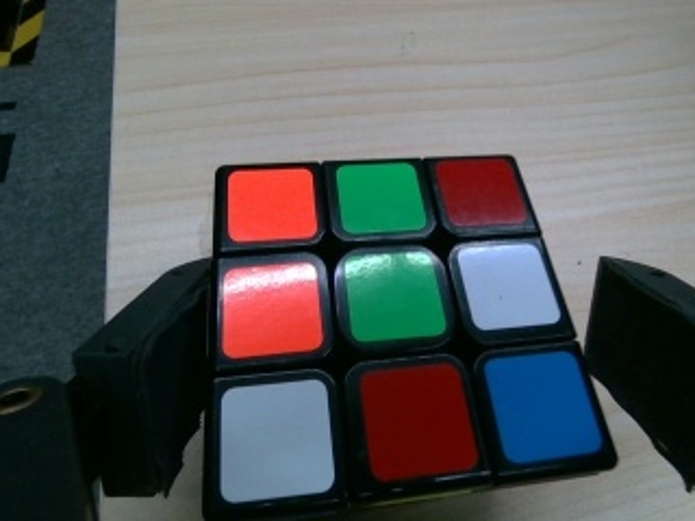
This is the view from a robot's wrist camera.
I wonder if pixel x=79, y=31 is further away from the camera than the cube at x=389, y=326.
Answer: Yes
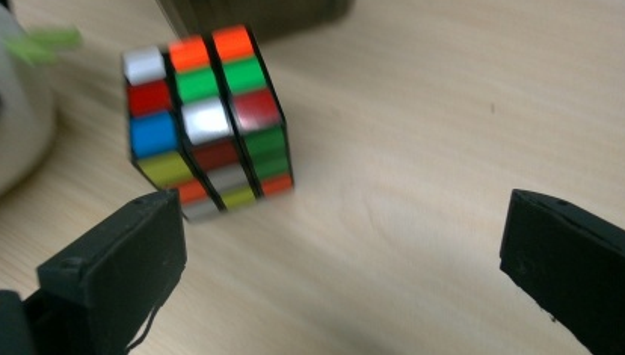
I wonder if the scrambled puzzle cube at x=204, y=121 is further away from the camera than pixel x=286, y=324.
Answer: No
